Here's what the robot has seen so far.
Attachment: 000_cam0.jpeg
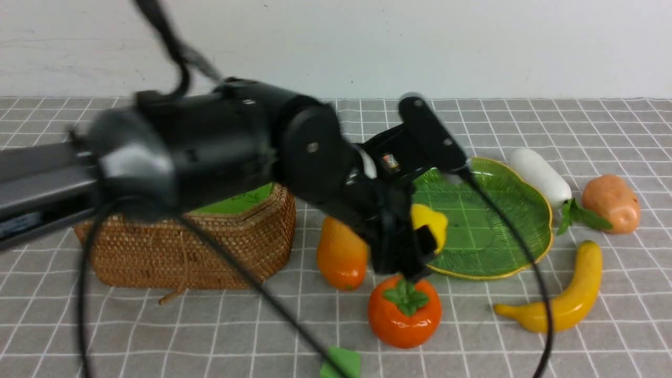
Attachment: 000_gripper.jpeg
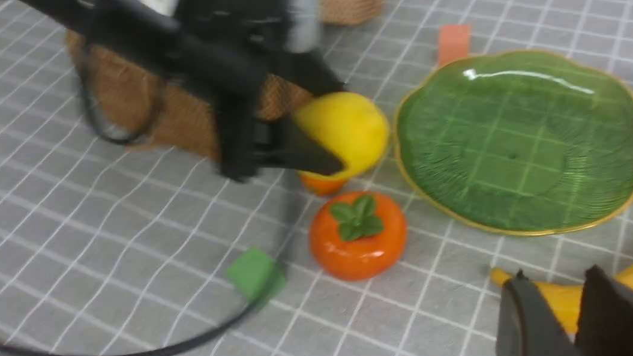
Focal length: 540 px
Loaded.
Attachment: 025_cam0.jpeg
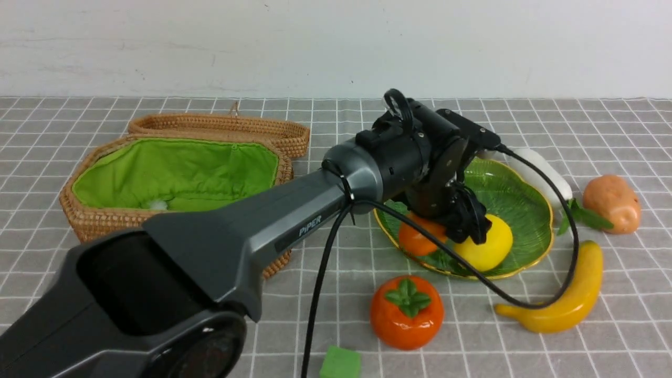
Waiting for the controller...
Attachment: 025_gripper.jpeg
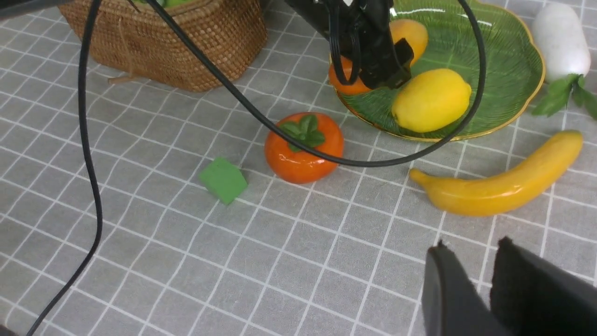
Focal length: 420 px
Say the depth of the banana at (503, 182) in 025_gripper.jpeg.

41.7 centimeters

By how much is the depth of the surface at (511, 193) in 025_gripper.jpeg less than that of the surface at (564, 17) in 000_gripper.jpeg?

28.0 centimeters

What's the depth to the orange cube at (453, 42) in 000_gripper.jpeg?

63.9 centimeters

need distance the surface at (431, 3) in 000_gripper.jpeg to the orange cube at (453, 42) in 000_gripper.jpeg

14.8 centimeters

